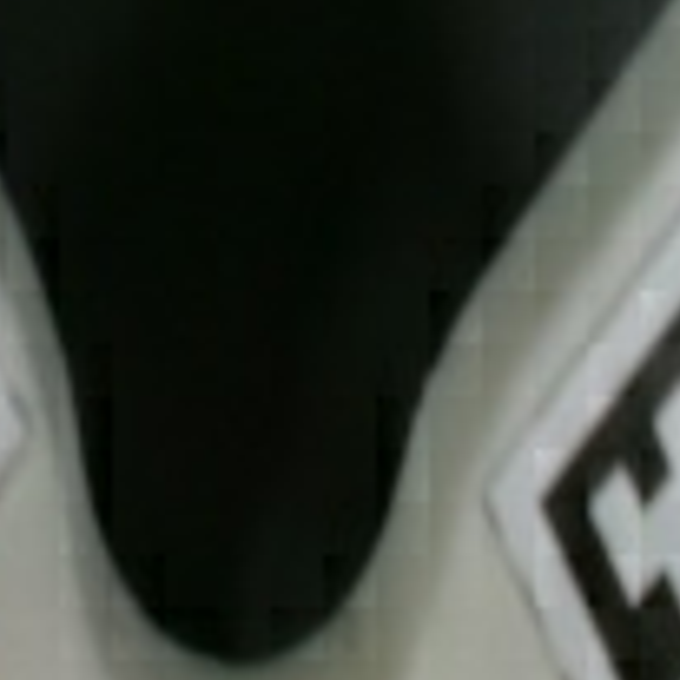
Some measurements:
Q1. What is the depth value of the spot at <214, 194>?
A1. 10.0 cm.

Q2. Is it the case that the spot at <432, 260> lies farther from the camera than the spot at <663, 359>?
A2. Yes.

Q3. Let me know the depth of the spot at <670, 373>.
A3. 6.3 cm.

